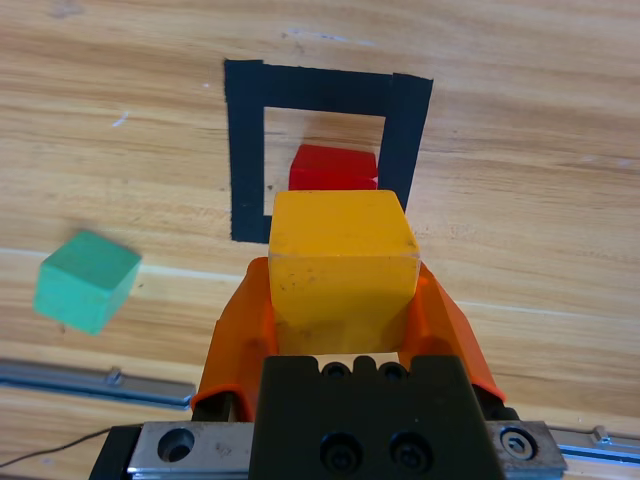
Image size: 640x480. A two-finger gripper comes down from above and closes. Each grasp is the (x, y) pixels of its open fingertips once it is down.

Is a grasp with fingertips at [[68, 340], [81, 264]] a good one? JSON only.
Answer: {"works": false, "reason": "finger_hits_object"}

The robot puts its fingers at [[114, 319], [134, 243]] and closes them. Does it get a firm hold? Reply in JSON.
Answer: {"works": true}

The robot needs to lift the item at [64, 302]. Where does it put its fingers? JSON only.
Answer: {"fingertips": [[50, 250], [145, 295]]}

